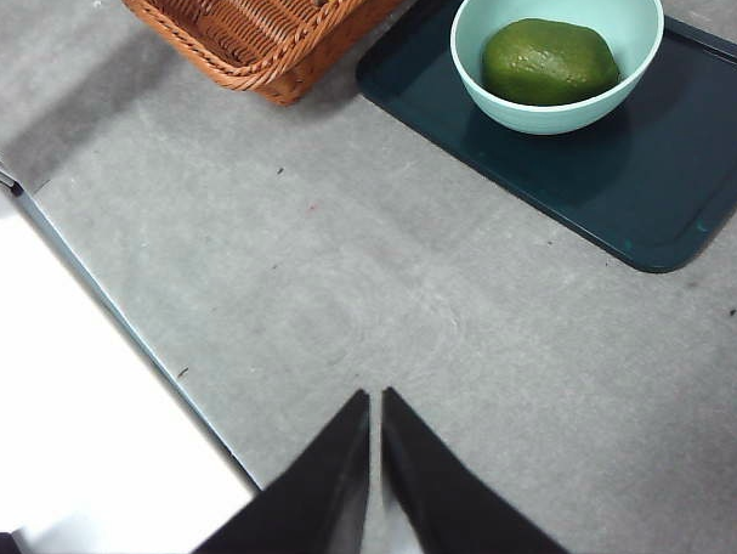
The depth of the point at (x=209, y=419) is 343 mm.
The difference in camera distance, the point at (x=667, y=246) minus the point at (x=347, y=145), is -87 mm.
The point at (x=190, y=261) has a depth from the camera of 393 mm.
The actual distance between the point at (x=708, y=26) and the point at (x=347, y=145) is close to 257 mm.
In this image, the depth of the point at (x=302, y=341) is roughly 348 mm.
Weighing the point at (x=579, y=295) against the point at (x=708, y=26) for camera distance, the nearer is the point at (x=579, y=295).
